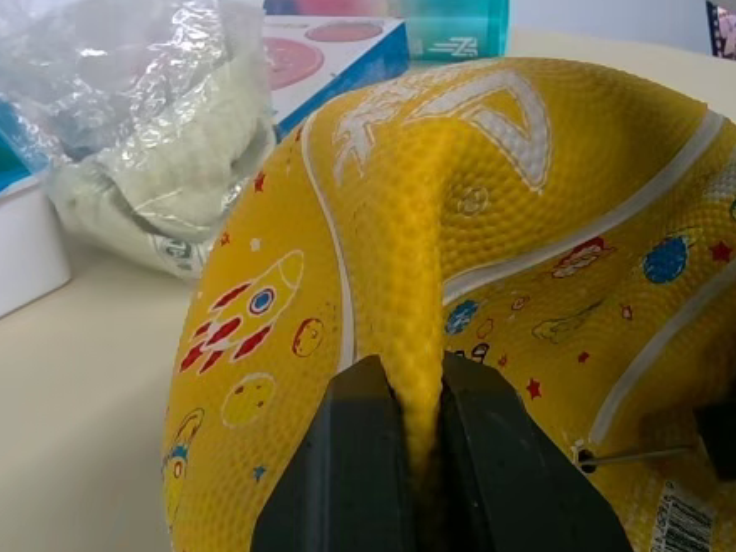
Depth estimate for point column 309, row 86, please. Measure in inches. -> 16.9
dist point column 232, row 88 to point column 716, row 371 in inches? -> 10.6
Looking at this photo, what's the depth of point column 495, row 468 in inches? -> 2.6
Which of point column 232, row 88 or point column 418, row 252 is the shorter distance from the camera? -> point column 418, row 252
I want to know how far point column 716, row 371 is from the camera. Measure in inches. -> 6.3
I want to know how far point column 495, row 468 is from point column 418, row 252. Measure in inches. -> 1.2
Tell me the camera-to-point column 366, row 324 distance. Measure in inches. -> 3.5
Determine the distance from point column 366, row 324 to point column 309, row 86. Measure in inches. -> 14.4
